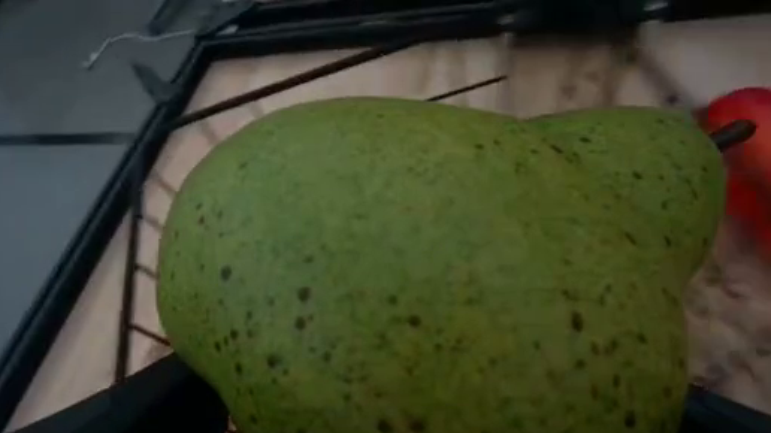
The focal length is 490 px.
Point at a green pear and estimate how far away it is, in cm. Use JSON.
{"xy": [425, 275], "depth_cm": 5.8}
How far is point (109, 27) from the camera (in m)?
2.62
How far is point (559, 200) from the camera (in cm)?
6.3
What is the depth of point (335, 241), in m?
0.06
